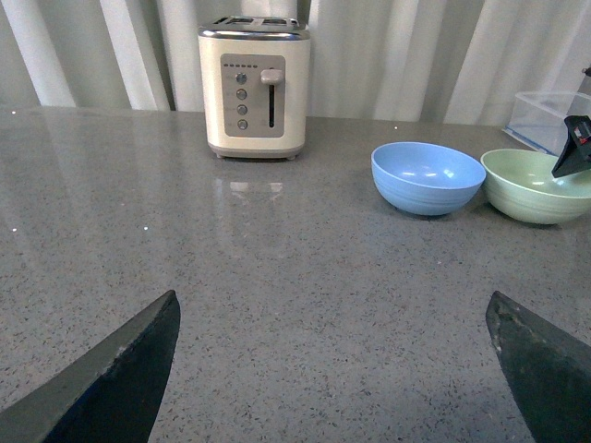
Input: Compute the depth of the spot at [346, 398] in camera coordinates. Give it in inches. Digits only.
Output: 9.6
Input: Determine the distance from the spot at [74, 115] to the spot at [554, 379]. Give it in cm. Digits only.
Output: 89.2
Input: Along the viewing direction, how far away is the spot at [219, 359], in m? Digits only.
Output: 0.265
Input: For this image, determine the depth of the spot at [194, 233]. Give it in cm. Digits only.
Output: 40.1
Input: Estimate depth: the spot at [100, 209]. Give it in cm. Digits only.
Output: 44.0
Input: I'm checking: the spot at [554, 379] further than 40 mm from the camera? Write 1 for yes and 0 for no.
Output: 1
